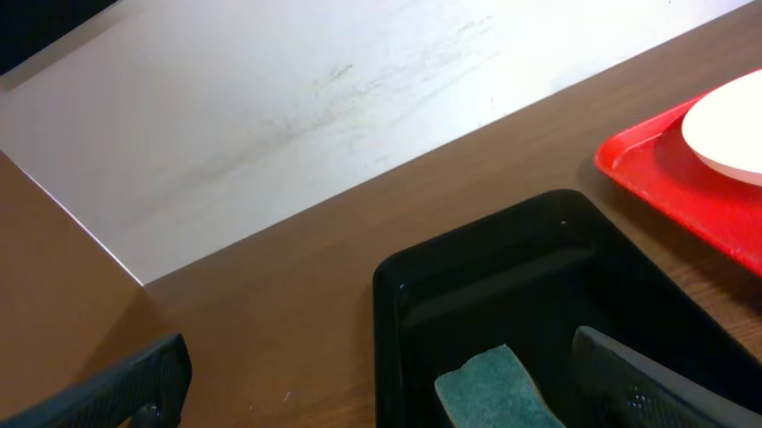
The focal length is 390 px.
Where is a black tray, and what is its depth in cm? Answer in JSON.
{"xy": [532, 274], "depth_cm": 31.5}
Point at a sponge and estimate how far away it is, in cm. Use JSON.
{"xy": [488, 392], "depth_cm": 22.6}
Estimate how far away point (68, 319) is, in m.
0.57
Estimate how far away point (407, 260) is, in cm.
35.0
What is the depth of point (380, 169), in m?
0.64
